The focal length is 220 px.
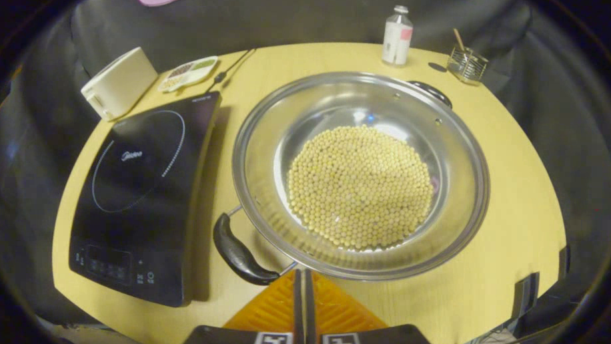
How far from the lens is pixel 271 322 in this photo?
0.074 m

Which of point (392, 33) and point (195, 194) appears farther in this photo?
point (392, 33)

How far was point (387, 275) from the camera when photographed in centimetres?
15.1

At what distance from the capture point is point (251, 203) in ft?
0.626

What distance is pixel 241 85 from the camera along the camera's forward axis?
0.428 m

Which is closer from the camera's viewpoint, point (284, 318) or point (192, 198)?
point (284, 318)

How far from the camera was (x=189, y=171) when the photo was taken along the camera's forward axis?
23.6 cm

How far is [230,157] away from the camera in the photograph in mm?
313

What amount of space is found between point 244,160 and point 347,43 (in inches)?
21.96

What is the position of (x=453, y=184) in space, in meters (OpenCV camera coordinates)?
(0.182, 0.013, 0.220)

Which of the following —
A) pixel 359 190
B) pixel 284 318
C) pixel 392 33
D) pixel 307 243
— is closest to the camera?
pixel 284 318

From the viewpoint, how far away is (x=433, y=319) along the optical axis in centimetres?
15.7

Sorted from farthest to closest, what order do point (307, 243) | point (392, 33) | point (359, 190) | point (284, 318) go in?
point (392, 33)
point (359, 190)
point (307, 243)
point (284, 318)

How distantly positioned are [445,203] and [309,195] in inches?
6.64

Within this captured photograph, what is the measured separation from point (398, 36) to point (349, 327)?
0.541 m

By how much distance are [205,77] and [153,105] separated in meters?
0.163

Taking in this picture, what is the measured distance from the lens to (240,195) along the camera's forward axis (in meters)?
0.194

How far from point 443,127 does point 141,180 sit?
1.359 ft

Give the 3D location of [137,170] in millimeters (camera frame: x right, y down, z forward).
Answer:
(-243, -8, 241)

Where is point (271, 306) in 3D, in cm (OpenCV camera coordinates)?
(-1.8, 7.8, 8.9)

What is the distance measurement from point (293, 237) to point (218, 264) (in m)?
0.109

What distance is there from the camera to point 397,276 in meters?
0.148

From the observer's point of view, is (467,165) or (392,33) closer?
(467,165)
